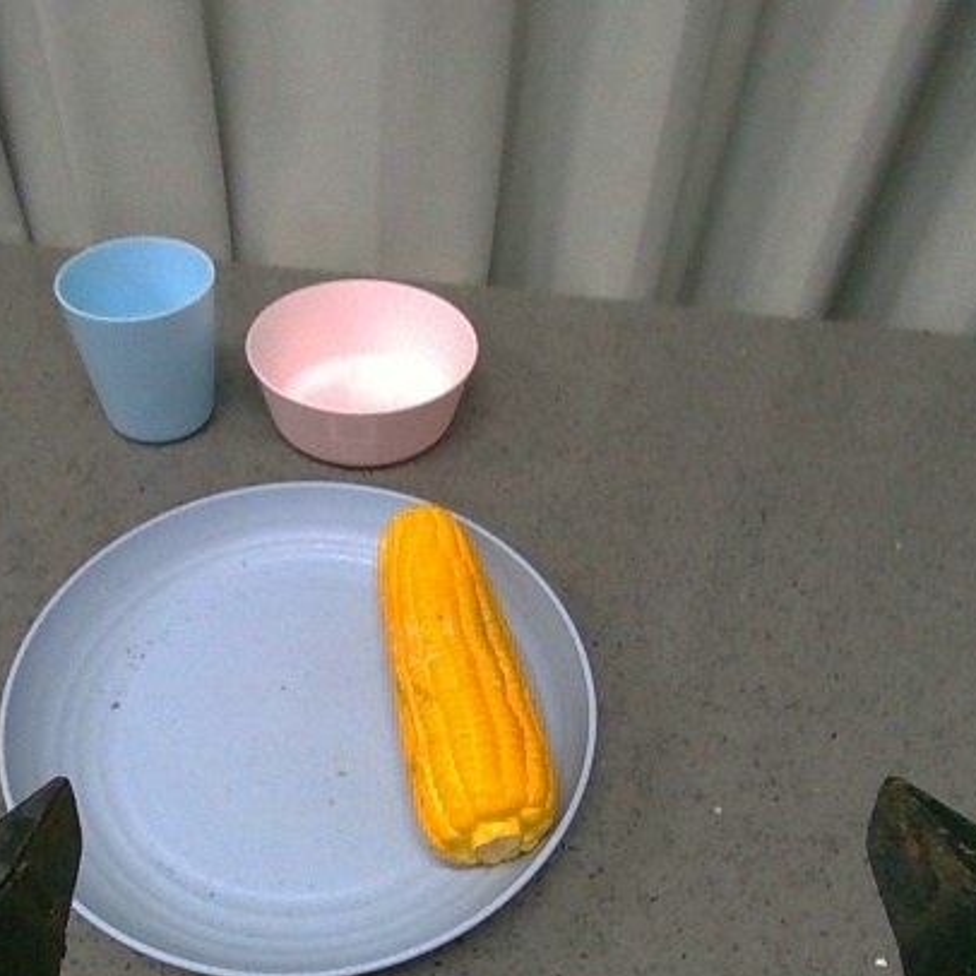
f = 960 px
Measured sideways from the fingers, the position of the corn is 25 millimetres to the right.
The fingertips would draw even with the corn after a forward move of 179 millimetres.
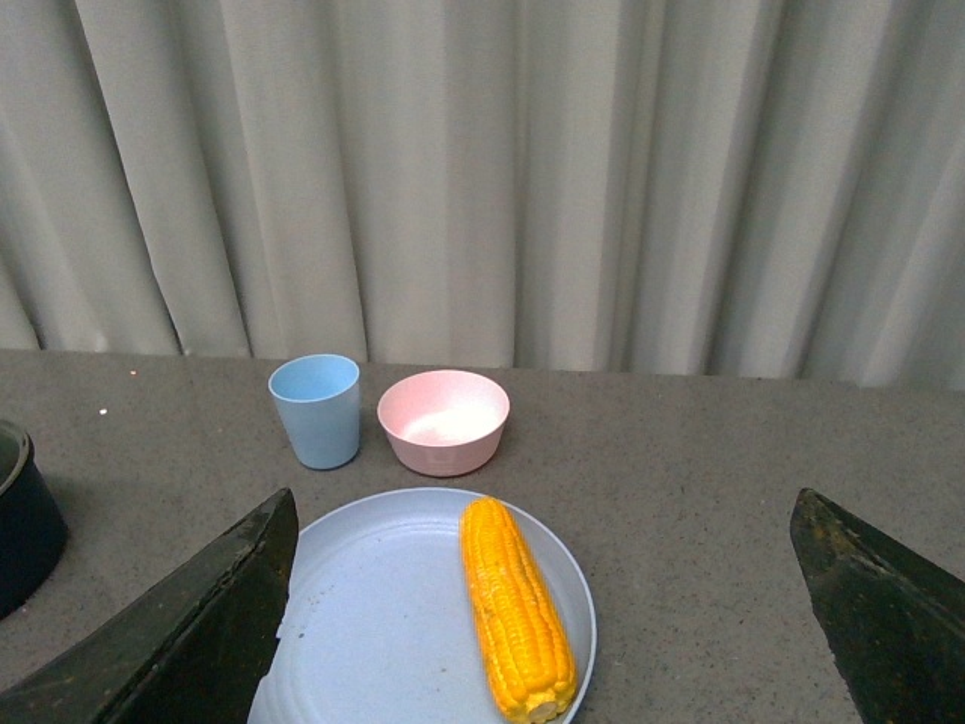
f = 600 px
The fingertips would draw even with the corn after a forward move of 131 millimetres.
